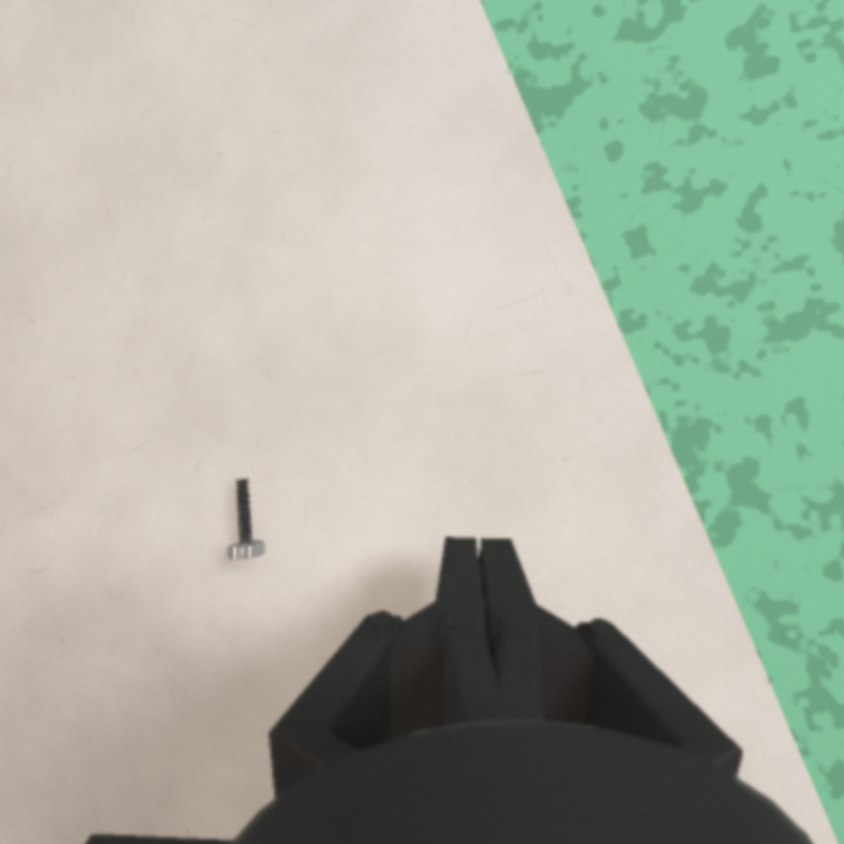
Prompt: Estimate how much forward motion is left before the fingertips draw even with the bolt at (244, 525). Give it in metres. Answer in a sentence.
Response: In the pointing direction, the distance still to close between the jaws and the bolt at (244, 525) is 0.035 metres.

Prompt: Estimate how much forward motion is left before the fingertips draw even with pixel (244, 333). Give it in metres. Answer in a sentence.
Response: In the pointing direction, the distance still to close between the jaws and pixel (244, 333) is 0.064 metres.

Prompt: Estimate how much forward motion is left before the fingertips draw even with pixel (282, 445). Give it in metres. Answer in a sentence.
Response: In the pointing direction, the distance still to close between the jaws and pixel (282, 445) is 0.049 metres.

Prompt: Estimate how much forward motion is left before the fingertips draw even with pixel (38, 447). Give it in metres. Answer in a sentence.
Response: In the pointing direction, the distance still to close between the jaws and pixel (38, 447) is 0.066 metres.

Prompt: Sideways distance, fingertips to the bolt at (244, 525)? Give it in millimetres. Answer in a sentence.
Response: Taken left-right from the claw, the bolt at (244, 525) is located 76 millimetres left.

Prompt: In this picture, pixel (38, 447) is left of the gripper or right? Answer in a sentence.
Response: Horizontally, pixel (38, 447) is offset from the gripper to the left.

